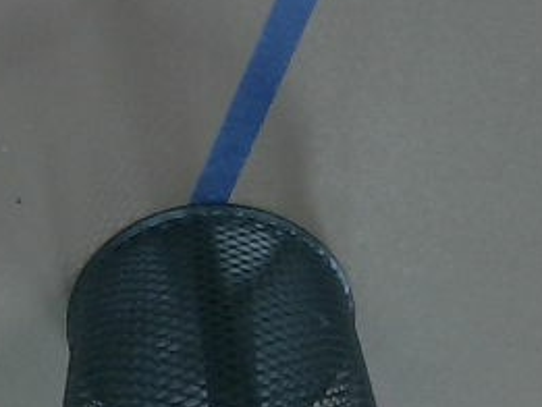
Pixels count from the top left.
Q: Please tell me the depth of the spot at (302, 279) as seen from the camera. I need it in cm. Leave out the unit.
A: 25.1
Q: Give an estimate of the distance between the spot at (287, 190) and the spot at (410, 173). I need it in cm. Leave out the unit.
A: 3.3
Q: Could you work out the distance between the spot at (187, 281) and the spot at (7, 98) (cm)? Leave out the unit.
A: 6.6
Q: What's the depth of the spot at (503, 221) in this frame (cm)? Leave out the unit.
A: 27.4
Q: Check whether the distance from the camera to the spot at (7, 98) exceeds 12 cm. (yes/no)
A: Yes
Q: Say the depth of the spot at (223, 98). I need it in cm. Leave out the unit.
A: 24.8
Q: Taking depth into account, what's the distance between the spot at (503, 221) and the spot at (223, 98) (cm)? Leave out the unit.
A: 8.7
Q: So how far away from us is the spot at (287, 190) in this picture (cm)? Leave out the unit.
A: 26.3
